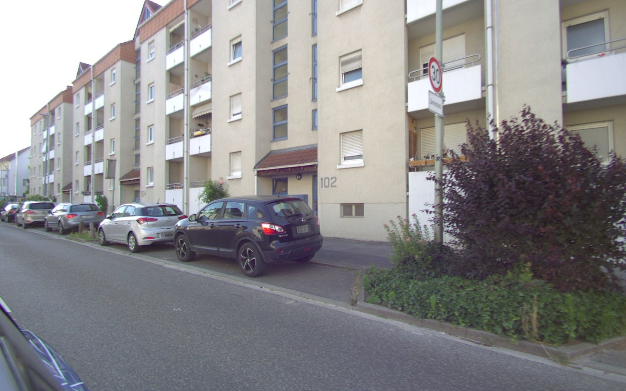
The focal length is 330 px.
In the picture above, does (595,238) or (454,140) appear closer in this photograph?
(595,238)

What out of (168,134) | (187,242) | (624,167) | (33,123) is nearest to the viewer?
(624,167)

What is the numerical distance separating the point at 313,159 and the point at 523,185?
8.74 m

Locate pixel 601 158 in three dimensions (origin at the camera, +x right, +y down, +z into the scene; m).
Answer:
(3.53, -0.42, 3.91)

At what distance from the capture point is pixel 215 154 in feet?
55.1

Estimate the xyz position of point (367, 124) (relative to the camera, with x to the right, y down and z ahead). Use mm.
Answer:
(2014, -2298, 11032)

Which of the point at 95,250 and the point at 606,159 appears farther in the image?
the point at 95,250

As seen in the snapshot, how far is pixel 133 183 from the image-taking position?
23518 millimetres

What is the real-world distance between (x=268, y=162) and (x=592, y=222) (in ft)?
39.8

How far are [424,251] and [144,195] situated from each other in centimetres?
1937

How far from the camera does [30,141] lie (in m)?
45.9

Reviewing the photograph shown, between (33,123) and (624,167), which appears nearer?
(624,167)

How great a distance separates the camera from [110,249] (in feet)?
34.9

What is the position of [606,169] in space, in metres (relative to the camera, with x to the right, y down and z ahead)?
(3.59, -0.29, 3.91)

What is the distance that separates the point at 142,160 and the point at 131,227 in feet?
46.9

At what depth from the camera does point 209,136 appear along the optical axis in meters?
17.1

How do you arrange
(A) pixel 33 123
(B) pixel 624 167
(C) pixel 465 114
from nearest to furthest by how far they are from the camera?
1. (B) pixel 624 167
2. (C) pixel 465 114
3. (A) pixel 33 123

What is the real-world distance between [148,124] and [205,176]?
20.8ft

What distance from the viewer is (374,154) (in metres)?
10.8

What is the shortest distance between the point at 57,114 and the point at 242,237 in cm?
4175

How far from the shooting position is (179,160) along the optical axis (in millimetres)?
20351

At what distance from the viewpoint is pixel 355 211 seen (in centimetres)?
1142

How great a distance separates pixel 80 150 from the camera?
102 ft
